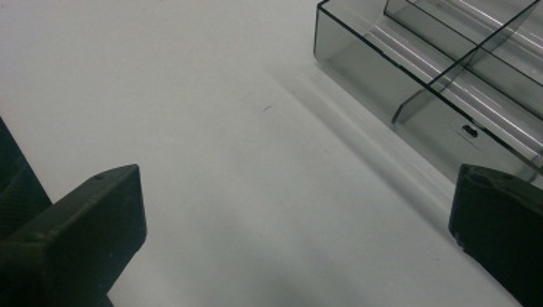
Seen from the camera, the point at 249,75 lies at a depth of 20cm.
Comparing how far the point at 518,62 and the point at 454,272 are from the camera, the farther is the point at 518,62.
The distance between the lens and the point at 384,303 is 14cm.
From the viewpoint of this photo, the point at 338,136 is 18cm away.
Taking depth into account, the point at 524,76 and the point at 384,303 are 16cm apart.
